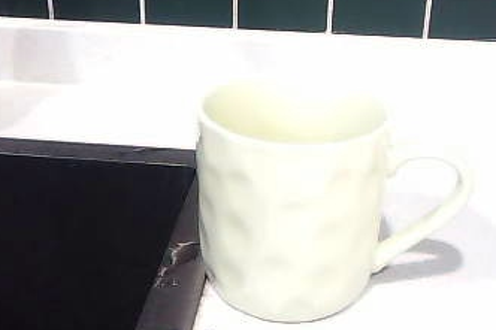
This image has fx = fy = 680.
In reality, the pale off-white dimpled ceramic mug is 12.0 cm wide.
